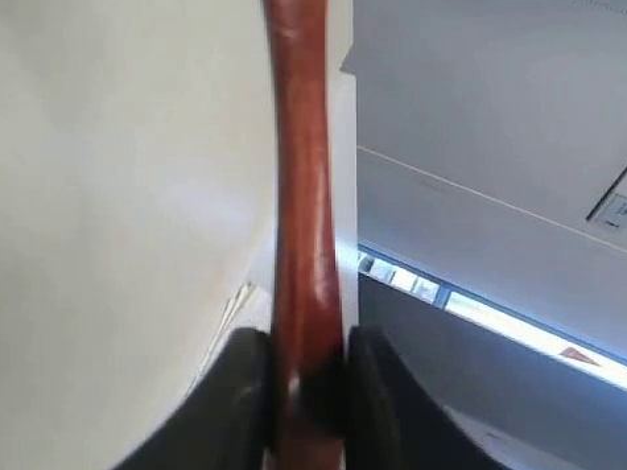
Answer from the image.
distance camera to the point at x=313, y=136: 4.0 inches
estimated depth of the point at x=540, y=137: 49.1 inches
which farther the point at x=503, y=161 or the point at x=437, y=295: the point at x=437, y=295
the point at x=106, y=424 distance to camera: 16.1 inches
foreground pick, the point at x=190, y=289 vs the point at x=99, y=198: the point at x=99, y=198
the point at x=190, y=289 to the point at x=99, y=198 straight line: 6.1 inches
